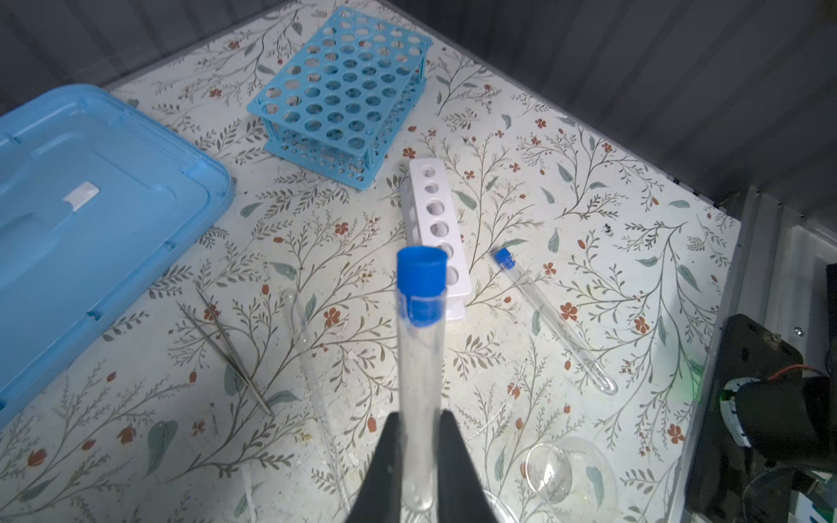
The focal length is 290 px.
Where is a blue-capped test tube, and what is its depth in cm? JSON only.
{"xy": [423, 262], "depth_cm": 6.7}
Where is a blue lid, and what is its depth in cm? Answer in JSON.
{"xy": [111, 193], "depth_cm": 29.5}
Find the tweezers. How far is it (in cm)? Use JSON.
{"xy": [233, 362], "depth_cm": 25.0}
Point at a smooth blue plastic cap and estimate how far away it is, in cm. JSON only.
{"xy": [504, 256], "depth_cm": 30.7}
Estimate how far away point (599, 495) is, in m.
0.239
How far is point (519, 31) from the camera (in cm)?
46.7
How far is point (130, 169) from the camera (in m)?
0.307
